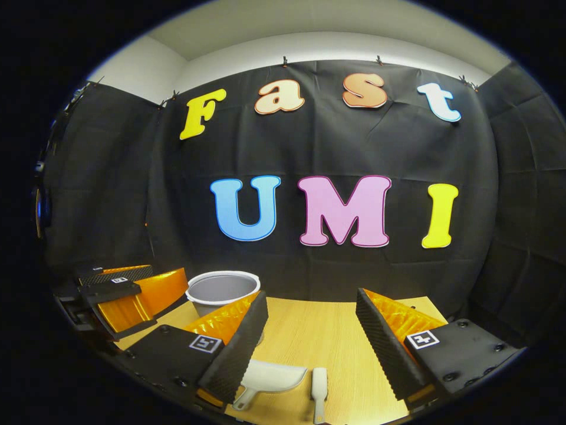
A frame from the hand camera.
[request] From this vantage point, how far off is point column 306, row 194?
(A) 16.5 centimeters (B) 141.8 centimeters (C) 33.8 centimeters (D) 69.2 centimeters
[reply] D
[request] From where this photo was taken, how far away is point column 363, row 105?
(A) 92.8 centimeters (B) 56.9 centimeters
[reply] B
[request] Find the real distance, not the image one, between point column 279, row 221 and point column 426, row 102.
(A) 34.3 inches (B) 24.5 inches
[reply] A
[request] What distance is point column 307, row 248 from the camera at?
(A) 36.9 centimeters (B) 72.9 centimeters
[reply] B
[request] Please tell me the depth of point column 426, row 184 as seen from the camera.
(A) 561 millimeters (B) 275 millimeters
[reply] A
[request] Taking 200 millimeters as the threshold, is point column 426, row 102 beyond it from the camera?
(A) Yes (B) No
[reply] A
